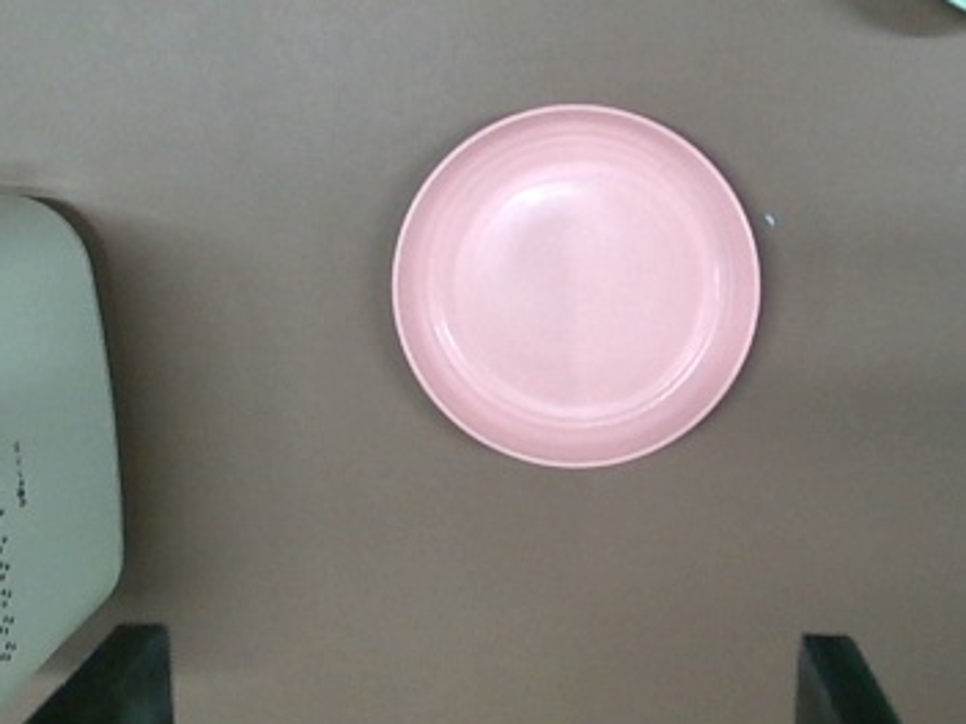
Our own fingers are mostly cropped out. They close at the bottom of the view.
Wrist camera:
<question>Need the vertical delta between the gripper's pointing axis and the pink plate seen at column 577, row 286 in end-effector coordinates.</question>
<answer>Up 0.026 meters</answer>
<question>What's the range from the camera to the pink plate seen at column 577, row 286?</question>
<answer>Approx. 0.600 meters</answer>
<question>Measure the sideways offset of the pink plate seen at column 577, row 286 from the jaws.</question>
<answer>Right 0.024 meters</answer>
